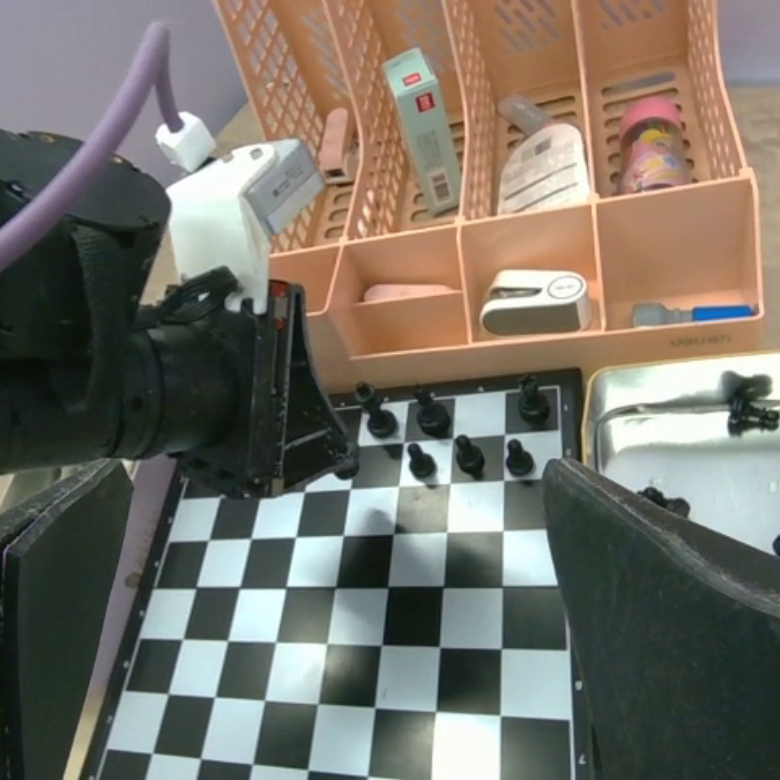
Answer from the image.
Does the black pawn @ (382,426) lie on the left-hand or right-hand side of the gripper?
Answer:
right
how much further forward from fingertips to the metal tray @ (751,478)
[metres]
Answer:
roughly 0.12 m
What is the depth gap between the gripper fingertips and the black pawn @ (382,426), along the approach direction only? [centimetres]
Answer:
roughly 19 cm
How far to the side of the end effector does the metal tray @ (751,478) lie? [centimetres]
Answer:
right: 22 cm
